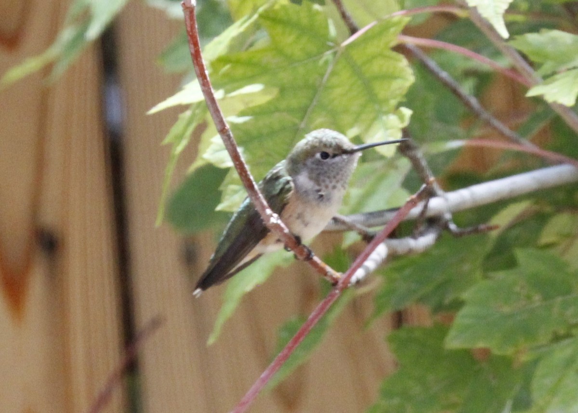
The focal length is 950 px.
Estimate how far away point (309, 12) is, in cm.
28.8
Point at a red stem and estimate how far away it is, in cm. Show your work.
Position in the image: (465, 53)
Endpoints: (399, 34), (531, 83)
Apparent size = √((531 − 399)² + (83 − 34)²) = 141 px
Actual size ≈ 4.7 cm
Depth = focal length × actual size ÷ apparent size = 950 × 4.7 ÷ 141 = 31.7 cm
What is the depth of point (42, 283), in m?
0.43
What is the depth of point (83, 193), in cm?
44.3
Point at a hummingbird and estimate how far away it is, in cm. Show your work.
Position in the image: (291, 200)
Endpoints: (193, 292), (403, 139)
Apparent size = √((403 − 193)² + (292 − 139)²) = 260 px
Actual size ≈ 7.7 cm
Depth = focal length × actual size ÷ apparent size = 950 × 7.7 ÷ 260 = 28.1 cm
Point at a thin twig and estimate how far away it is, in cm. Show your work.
Position in the image: (465, 97)
Endpoints: (404, 45), (532, 145)
Apparent size = √((532 − 404)² + (145 − 45)²) = 162 px
Actual size ≈ 6.1 cm
Depth = focal length × actual size ÷ apparent size = 950 × 6.1 ÷ 162 = 35.8 cm
